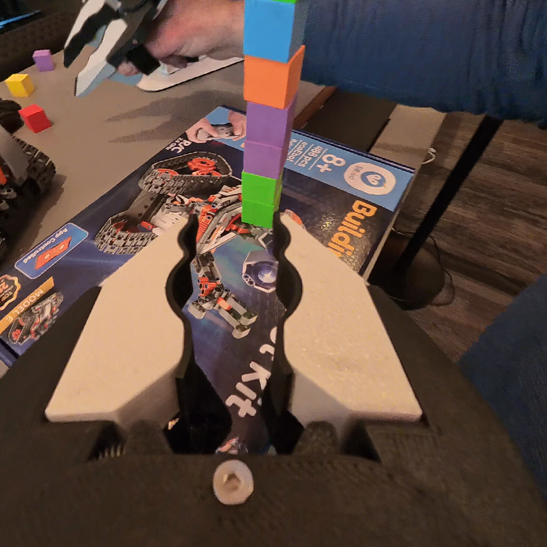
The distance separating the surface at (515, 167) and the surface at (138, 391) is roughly 272.5 cm.
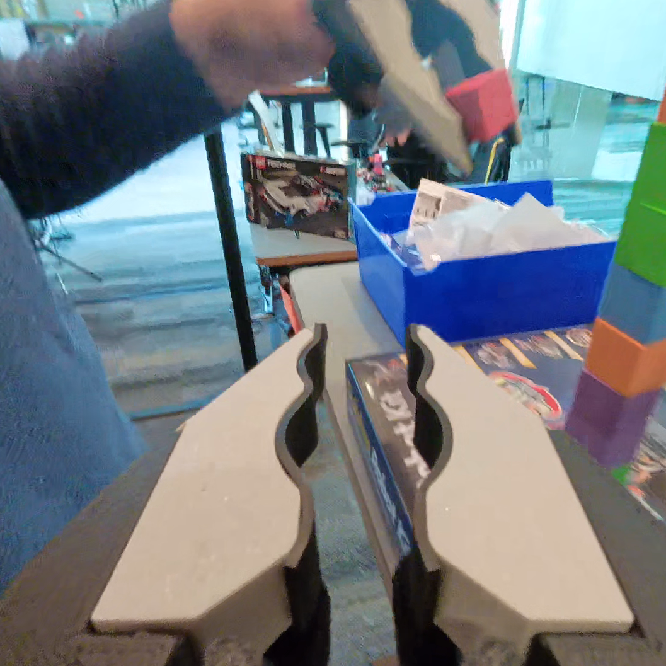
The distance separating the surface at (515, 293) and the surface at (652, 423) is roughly 20.7 cm.
